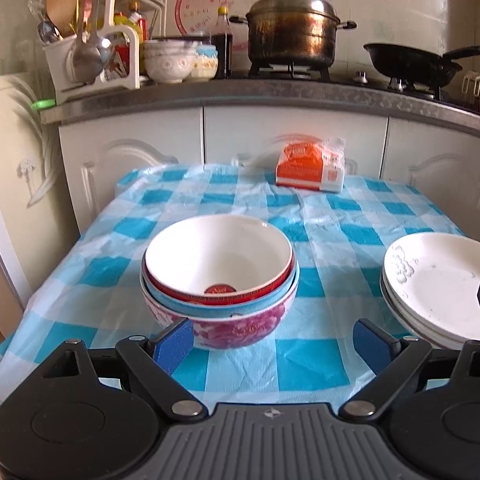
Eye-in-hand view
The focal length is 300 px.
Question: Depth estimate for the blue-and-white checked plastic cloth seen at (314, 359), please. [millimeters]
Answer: about 234 mm

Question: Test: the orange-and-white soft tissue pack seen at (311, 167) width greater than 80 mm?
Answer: yes

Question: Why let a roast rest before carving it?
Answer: Resting lets the meat hold on to more of its juices when it's cut.

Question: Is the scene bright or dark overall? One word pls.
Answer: Bright

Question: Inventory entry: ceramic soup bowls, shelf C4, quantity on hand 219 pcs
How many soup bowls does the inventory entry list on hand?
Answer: The entry lists 219 pcs on hand.

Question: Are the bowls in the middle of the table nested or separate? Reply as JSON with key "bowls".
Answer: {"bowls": "nested"}

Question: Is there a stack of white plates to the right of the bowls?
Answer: Yes, a stack of white plates sits to the right of the bowls.

